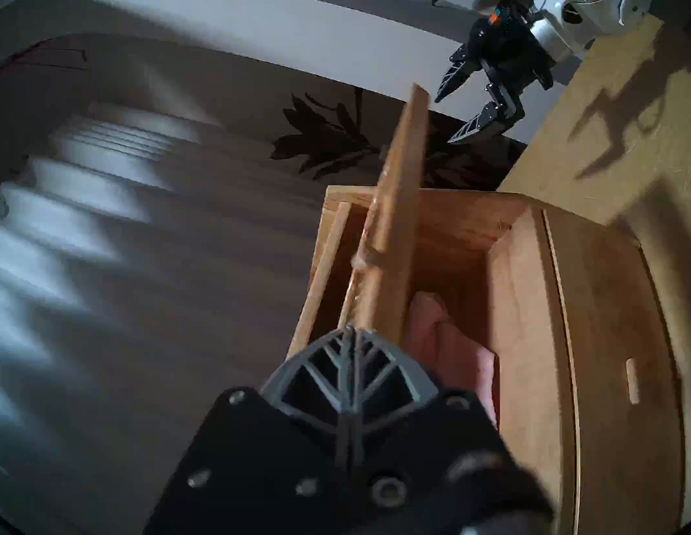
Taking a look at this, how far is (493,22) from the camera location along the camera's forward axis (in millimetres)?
311

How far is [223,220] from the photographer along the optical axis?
1.403 m

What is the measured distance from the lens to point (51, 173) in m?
1.385

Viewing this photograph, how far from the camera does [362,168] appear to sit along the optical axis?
1.581 m

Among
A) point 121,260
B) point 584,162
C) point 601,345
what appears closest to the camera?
point 601,345

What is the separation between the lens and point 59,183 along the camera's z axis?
1.377m

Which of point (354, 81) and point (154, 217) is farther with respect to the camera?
point (154, 217)

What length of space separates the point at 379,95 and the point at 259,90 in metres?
0.725

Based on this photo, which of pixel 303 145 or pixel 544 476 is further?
pixel 303 145

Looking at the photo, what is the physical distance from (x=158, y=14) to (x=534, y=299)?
1.247 meters

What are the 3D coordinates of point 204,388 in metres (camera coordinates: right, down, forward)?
(-0.469, 0.405, 1.031)

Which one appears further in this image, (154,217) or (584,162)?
(154,217)

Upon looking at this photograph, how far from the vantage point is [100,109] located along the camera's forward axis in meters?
1.706

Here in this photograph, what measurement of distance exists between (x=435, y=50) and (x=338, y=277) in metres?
0.804

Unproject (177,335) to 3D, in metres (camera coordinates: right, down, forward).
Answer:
(-0.602, 0.246, 1.108)

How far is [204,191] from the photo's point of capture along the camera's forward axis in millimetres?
1483

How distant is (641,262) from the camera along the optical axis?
31.8 cm

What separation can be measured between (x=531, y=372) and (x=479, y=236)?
185mm

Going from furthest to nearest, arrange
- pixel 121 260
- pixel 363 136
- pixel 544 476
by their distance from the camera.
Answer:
pixel 363 136 → pixel 121 260 → pixel 544 476

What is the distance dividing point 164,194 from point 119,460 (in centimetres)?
111.8

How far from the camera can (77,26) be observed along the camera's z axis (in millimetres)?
848

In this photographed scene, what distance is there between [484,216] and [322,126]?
1.184 meters

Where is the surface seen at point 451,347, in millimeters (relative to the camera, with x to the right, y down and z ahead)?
(128, 98, 378)
